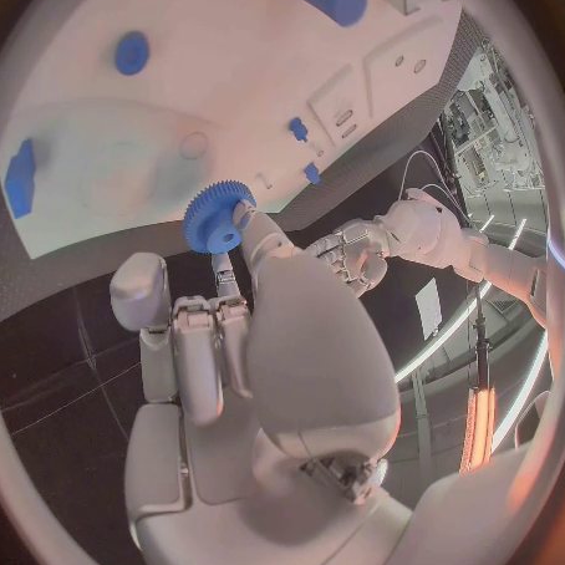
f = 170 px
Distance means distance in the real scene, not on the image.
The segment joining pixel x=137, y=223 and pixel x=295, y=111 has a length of 182 millimeters.
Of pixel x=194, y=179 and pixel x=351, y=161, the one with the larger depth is pixel x=351, y=161.
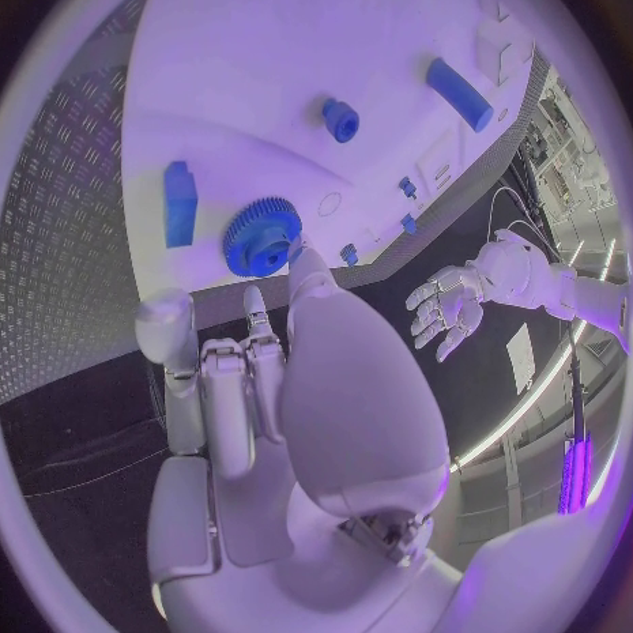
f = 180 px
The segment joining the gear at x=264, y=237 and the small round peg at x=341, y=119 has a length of 75 millimeters.
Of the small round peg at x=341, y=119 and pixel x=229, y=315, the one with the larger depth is pixel x=229, y=315.
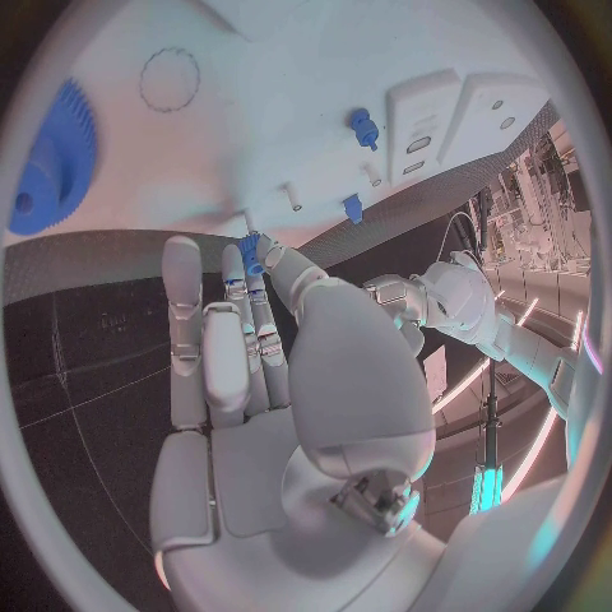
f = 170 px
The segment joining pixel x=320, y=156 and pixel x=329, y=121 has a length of 28 millimeters.
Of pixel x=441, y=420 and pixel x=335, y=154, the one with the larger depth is pixel x=441, y=420.
